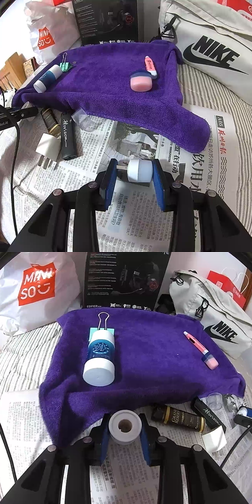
Checking the white plug at pixel (48, 148) against the newspaper at pixel (144, 223), the farther from the camera turns out to be the white plug.
The blue lid at pixel (140, 74) is at a depth of 18 centimetres.
The Nike bag at pixel (219, 56) sits 15 centimetres from the camera.
The camera is separated from the dark bottle at pixel (50, 121) by 17 centimetres.
From the viewpoint of this photo, the surface at (216, 69) is 17 centimetres away.
